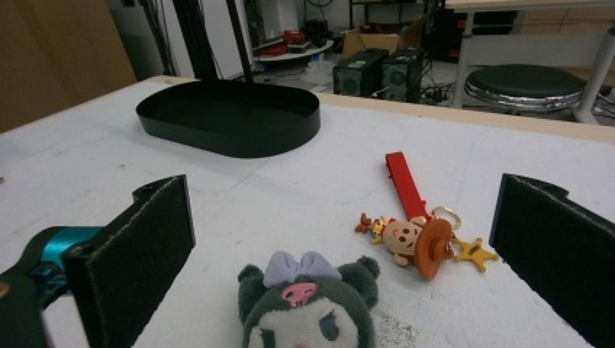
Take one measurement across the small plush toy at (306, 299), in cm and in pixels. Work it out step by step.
Actual span ~ 7.8 cm
Edge pixels: (240, 299), (377, 299)
Span in the image = 377 - 240 = 137 px
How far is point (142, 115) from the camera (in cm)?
48.0
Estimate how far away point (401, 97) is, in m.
1.737
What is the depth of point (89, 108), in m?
0.586
